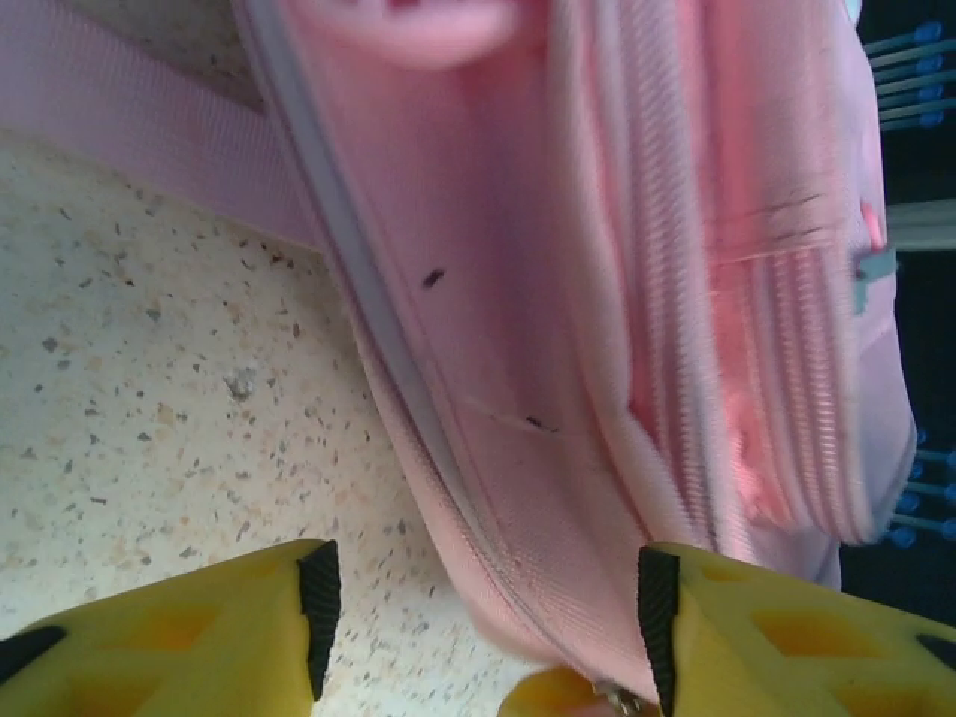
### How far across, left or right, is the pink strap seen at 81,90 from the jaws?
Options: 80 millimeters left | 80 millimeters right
80 millimeters left

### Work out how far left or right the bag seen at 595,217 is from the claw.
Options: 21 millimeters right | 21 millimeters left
21 millimeters right

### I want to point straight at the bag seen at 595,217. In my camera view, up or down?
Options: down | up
up

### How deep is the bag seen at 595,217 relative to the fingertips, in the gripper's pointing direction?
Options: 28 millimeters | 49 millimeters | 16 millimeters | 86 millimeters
49 millimeters

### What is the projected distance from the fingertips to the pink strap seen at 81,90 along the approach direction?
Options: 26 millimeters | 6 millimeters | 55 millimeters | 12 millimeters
55 millimeters

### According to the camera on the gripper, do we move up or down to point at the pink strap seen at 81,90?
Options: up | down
up

